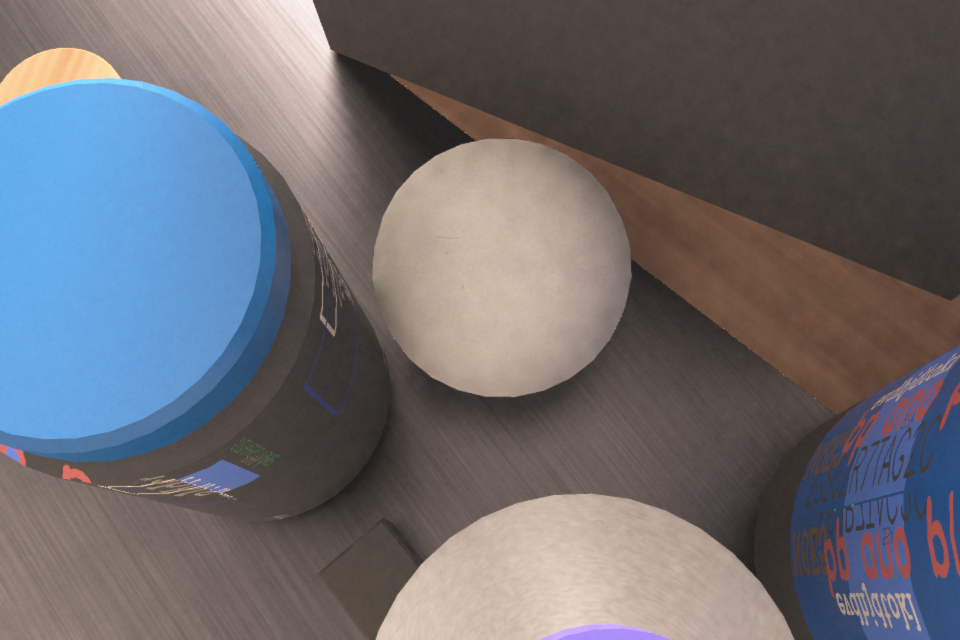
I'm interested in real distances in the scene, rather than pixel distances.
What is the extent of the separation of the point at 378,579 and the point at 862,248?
0.525 feet

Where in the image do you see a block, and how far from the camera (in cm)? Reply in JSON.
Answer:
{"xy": [371, 575], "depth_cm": 25.9}

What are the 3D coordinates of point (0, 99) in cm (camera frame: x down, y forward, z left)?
(-5.2, 24.3, 11.4)

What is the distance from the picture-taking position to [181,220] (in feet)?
0.557

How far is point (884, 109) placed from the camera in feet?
0.723

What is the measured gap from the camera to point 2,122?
17.6cm

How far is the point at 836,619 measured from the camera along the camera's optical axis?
0.209 m

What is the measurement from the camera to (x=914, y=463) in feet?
0.544

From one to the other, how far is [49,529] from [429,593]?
0.186 m

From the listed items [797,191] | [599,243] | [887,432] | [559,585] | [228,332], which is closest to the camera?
[559,585]

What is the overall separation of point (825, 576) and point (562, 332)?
7.8 cm

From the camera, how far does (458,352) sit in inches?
9.55

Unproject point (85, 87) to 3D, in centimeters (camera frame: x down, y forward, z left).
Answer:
(-4.0, 17.7, 6.8)

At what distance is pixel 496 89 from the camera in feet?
0.970

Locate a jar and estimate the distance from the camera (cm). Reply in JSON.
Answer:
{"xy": [173, 311], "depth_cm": 16.6}

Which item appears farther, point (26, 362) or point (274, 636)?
point (274, 636)

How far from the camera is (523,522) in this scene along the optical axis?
146 mm

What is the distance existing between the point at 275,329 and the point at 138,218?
0.095 ft

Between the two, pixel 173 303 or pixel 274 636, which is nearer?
pixel 173 303
